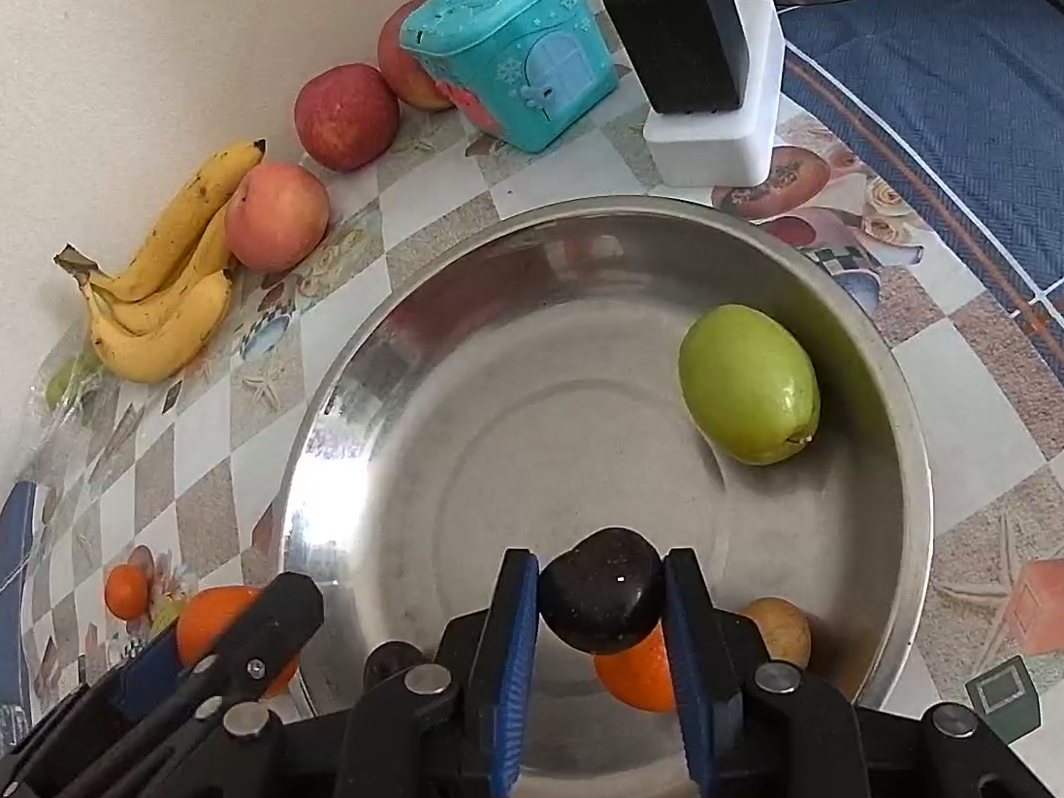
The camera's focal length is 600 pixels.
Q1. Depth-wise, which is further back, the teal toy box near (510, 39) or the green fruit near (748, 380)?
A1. The teal toy box.

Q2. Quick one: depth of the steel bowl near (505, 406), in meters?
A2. 0.24 meters.

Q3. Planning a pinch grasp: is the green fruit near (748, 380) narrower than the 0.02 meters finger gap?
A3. No

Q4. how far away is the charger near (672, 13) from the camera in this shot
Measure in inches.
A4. Looks like 7 inches.

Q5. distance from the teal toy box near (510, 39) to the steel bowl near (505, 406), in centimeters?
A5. Approximately 17 centimeters.

